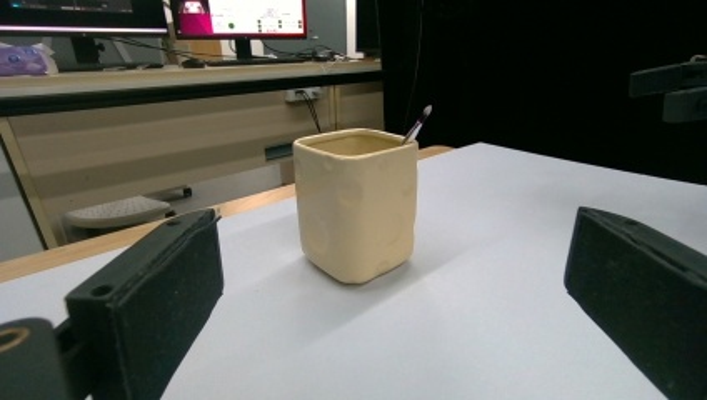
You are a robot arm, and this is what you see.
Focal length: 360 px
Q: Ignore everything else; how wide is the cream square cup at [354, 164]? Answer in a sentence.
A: It measures about 97 millimetres.
